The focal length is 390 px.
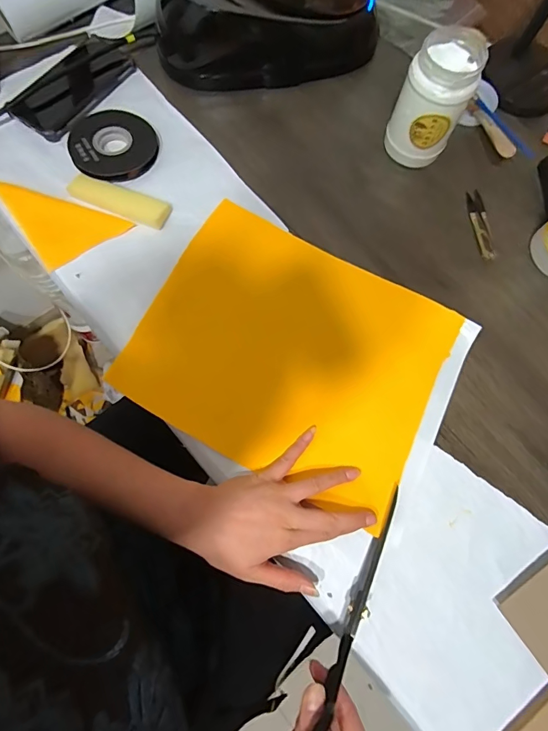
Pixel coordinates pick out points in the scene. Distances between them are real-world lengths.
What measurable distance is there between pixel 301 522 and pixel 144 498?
0.146 meters

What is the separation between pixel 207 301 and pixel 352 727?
41.4 centimetres

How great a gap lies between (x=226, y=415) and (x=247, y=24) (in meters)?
0.484

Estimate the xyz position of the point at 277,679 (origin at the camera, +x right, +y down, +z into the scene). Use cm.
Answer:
(0.4, 36.3, 45.7)

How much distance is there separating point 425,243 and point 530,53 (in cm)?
33.2

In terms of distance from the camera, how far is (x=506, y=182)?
0.517 m

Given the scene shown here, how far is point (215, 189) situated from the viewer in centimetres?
49.7

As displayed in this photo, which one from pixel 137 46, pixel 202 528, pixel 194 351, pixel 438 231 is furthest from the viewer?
pixel 137 46

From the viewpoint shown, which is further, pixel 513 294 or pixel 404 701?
pixel 513 294

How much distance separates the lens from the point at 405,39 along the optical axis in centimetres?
58.4

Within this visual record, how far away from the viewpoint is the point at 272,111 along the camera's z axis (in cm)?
54.0

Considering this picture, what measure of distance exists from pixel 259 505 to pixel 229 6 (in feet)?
1.881

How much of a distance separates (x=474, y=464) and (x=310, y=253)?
29.5cm

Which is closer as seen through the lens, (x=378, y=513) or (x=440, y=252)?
(x=378, y=513)

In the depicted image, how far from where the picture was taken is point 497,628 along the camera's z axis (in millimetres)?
375

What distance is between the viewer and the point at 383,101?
0.553 metres

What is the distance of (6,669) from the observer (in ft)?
0.649

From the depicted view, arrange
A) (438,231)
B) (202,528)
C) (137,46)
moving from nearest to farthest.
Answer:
1. (202,528)
2. (438,231)
3. (137,46)

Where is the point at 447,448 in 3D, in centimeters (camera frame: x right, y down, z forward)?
(18.6, 8.9, 42.3)

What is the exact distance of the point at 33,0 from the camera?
1.894 ft

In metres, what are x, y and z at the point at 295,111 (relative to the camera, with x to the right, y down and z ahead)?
(0.029, -0.348, 0.541)

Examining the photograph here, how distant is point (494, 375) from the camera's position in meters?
0.446
